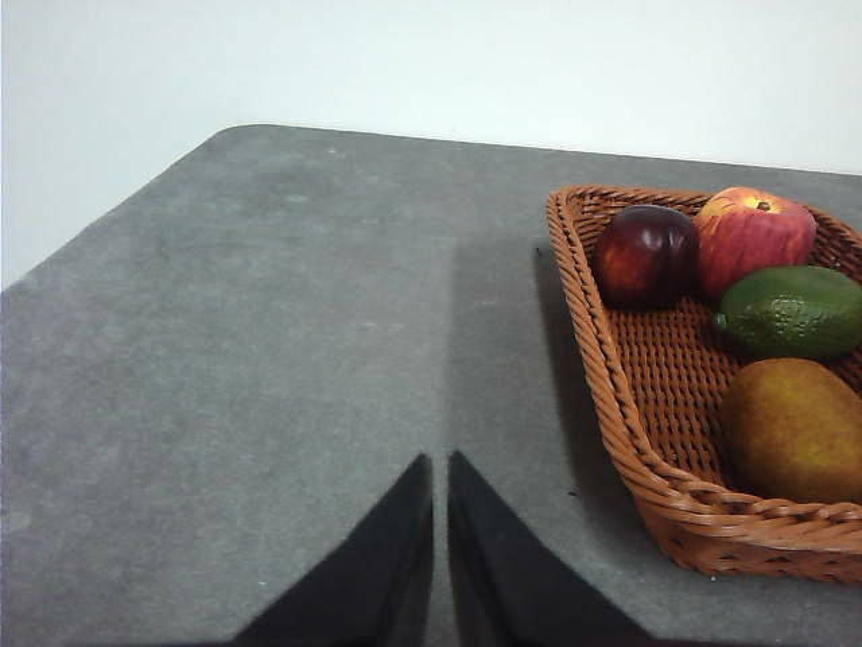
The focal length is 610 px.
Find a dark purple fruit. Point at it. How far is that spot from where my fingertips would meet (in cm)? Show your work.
Where the fingertips would meet: pixel (446, 471), depth ≈ 12.3 cm
Dark purple fruit: pixel (647, 255), depth ≈ 35.4 cm
Ahead = object depth − fingertip depth = 35.4 − 12.3 = 23.1 cm
Right of the fingertips ≈ 11.8 cm
Down from the fingertips ≈ -6.9 cm
Total distance = √(ahead² + right² + down²) = √(23.1² + 11.8² + (-6.9)²) = 26.8 cm
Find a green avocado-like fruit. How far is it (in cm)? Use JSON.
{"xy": [793, 310], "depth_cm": 31.5}
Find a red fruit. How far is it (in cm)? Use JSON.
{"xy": [754, 239], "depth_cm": 35.2}
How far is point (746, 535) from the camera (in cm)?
18.7
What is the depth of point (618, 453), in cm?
20.7
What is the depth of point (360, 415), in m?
0.297
